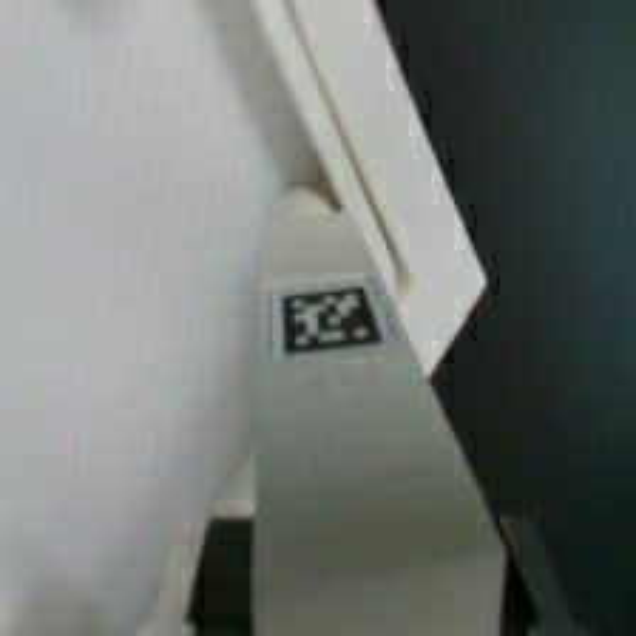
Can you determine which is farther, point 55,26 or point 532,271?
point 532,271

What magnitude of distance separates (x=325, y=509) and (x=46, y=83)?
141 millimetres

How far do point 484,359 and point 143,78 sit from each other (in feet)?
0.496

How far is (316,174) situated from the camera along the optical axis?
17.2 centimetres

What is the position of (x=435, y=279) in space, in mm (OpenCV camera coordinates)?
(40, -7, 159)

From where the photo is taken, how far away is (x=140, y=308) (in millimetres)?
170

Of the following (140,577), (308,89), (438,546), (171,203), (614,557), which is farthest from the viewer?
(614,557)

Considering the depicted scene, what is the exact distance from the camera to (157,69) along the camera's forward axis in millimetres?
158

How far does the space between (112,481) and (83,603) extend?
0.033m

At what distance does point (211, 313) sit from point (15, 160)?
7.2 centimetres

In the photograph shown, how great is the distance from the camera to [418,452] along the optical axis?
7.4 centimetres

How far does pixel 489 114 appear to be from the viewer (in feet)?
0.594

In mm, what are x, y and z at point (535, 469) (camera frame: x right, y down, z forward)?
(100, 41, 211)

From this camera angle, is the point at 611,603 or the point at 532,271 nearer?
the point at 532,271

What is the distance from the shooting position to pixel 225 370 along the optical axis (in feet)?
0.588

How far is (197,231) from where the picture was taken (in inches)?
6.65

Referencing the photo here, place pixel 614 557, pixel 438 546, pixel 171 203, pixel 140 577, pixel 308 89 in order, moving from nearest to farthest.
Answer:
1. pixel 438 546
2. pixel 308 89
3. pixel 171 203
4. pixel 140 577
5. pixel 614 557

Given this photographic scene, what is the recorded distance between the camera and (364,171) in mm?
149

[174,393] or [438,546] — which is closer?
[438,546]

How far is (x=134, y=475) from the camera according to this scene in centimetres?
18.0

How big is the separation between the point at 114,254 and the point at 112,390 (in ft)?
0.099

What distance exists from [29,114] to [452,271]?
5.89 inches

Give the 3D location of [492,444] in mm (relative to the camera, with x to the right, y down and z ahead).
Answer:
(77, 34, 205)
